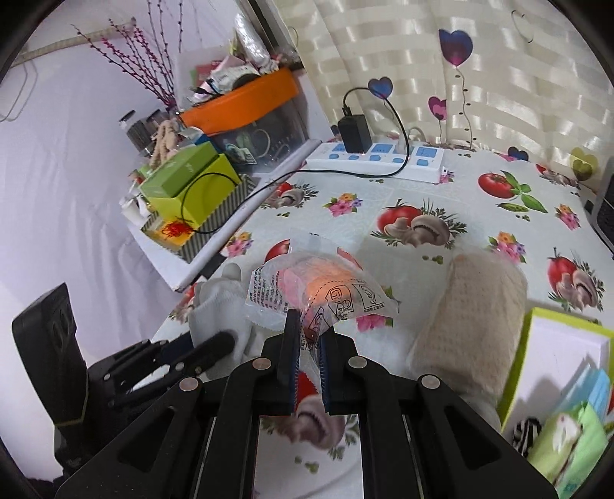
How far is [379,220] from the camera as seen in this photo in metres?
0.308

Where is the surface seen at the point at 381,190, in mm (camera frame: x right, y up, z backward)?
(118, 104, -344)

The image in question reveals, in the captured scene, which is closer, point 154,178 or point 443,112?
point 443,112

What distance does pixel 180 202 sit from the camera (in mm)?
402

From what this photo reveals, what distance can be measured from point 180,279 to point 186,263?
0.124 feet

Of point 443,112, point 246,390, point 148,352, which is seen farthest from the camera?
point 443,112

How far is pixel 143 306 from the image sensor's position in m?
0.960

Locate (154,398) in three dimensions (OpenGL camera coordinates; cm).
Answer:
(-9.1, -8.5, -10.2)

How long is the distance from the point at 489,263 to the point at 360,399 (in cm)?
16.1

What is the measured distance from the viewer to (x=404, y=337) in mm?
205

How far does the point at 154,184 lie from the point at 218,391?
500 millimetres

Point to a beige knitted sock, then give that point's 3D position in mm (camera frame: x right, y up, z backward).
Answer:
(467, 317), at (116, -43, -136)

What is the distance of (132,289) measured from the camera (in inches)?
35.51

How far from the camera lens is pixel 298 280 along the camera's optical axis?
12.4 cm

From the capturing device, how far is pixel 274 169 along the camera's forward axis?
1.722 feet

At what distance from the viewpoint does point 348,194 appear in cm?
36.6

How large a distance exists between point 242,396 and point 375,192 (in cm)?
34.4

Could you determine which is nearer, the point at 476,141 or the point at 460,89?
the point at 460,89

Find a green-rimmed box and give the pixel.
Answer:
(559, 369)
